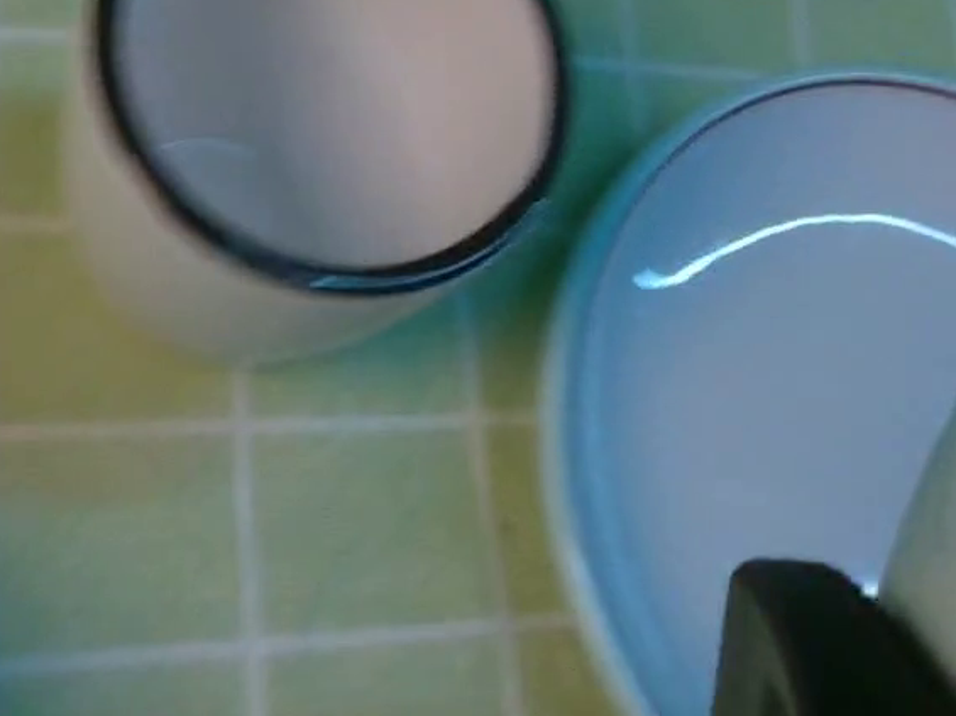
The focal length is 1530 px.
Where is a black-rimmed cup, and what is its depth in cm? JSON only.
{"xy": [324, 75], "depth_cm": 25.7}
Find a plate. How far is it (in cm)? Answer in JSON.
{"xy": [775, 344], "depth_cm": 31.5}
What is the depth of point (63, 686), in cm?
25.5
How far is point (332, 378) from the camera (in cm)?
28.9
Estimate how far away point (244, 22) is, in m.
0.250
